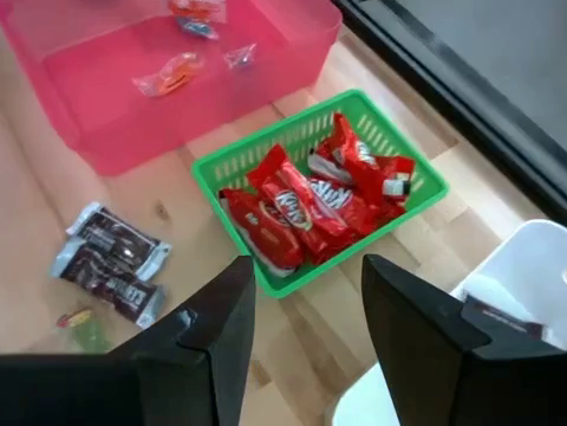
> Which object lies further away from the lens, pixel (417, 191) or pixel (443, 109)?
Pixel (443, 109).
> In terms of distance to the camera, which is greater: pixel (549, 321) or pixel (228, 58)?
Pixel (228, 58).
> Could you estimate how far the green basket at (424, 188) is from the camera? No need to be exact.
11in.
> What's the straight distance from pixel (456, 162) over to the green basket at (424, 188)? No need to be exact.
4in.
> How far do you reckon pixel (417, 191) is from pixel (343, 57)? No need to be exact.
8in.
